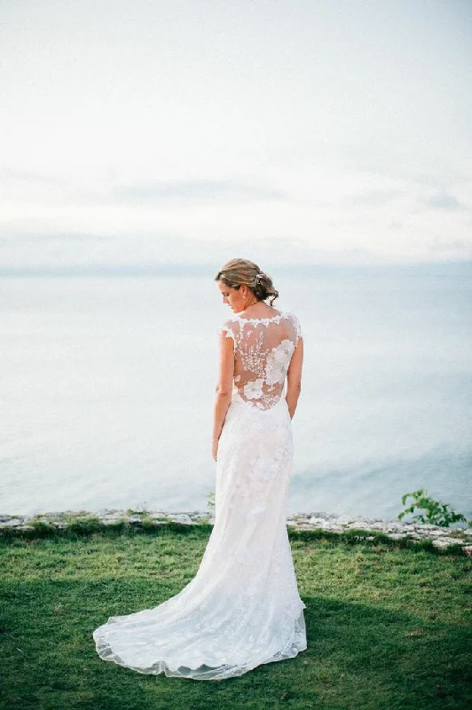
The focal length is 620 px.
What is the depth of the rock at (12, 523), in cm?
783.2
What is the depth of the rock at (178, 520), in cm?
817.6
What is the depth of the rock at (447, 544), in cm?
709.4
